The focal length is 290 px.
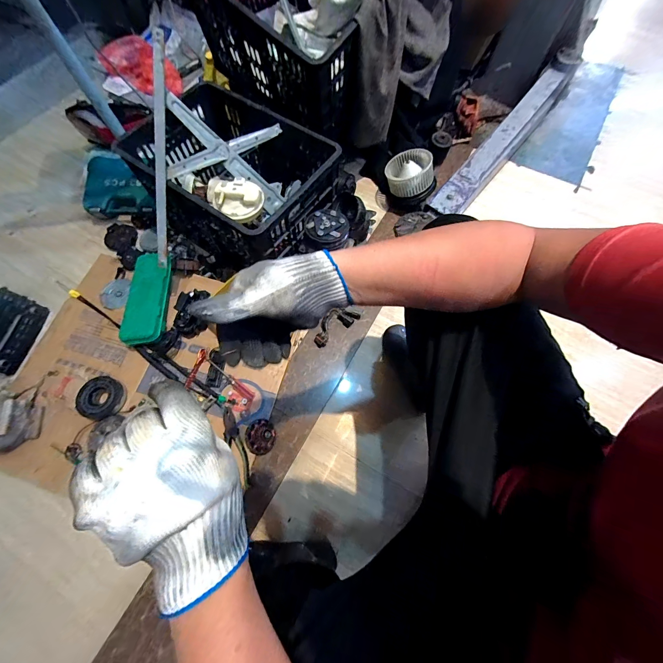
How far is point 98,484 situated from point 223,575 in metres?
0.105

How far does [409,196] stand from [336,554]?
1034 millimetres

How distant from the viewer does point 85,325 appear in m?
0.852

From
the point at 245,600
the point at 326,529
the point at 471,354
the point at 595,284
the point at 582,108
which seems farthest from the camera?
the point at 582,108

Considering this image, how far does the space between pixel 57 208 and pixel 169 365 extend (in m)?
0.763

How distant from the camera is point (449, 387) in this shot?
15.22 inches

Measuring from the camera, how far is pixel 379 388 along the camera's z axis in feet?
2.609

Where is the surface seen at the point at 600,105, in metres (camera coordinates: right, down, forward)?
(1.267, -1.065, 1.387)

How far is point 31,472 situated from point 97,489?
0.797 metres

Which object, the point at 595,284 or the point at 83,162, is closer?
the point at 595,284

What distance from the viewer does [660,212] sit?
3.978 ft

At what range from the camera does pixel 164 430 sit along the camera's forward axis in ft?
0.698

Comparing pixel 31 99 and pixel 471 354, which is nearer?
pixel 471 354

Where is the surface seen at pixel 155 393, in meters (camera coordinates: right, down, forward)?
(-0.143, 0.051, 0.239)

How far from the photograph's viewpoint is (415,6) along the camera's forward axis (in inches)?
33.16

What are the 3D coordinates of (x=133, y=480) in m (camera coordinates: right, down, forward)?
(-0.128, 0.096, 0.190)

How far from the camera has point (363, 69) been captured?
0.745 meters

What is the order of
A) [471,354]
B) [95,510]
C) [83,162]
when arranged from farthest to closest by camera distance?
[83,162], [471,354], [95,510]

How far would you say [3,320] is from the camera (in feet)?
2.556

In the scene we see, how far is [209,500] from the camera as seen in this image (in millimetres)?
202

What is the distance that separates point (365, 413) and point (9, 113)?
6.003 feet

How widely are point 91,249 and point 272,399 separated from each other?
79.0cm

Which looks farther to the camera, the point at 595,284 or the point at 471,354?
the point at 471,354
